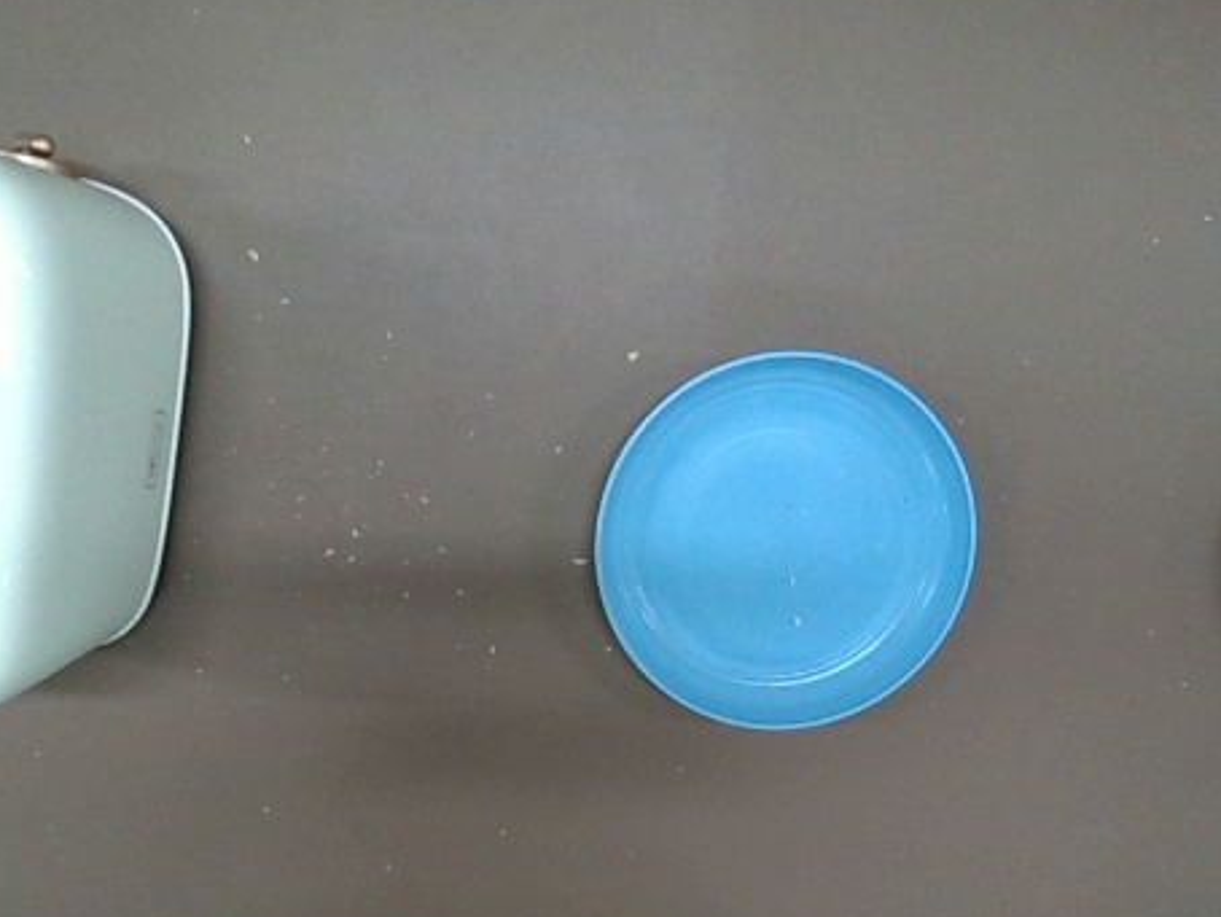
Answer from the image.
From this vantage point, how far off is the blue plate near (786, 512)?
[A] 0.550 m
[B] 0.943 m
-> A
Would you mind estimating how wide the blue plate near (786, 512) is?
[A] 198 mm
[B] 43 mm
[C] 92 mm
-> A
